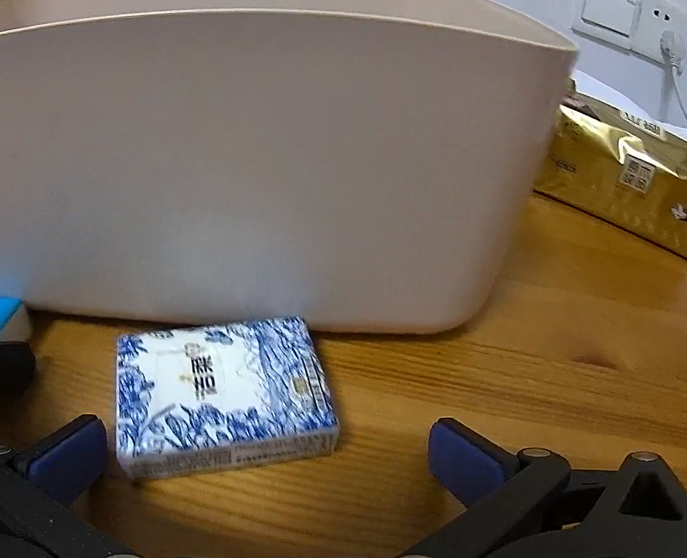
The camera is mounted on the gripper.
Operator: How far do you reckon the surface at 560,345 is from the surface at 15,480 in centimeters? No need to be exact. Answer in JSON.
Robot: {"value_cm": 20}
Operator: How far is the surface at 15,480 from me, looking through this camera in centimeters? No need to be exact. Answer in JSON.
Robot: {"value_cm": 7}
Operator: Farther one, the surface at 119,510 or the surface at 95,15? Answer in JSON.
Robot: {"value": "surface at 95,15"}
